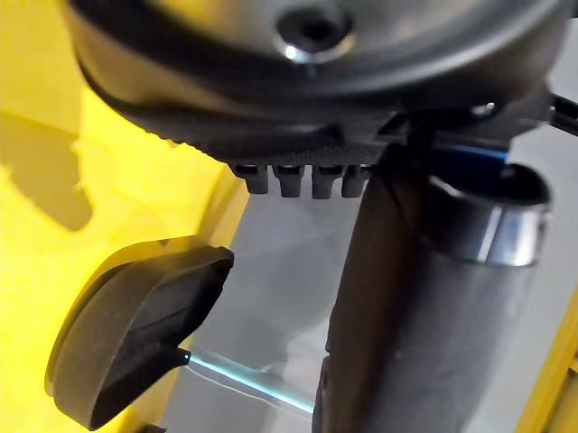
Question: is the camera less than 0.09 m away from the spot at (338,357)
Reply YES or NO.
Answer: YES

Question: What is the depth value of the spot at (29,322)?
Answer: About 165 mm.

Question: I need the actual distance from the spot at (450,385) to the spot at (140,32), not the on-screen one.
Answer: roughly 73 mm

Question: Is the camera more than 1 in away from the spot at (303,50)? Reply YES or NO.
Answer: YES

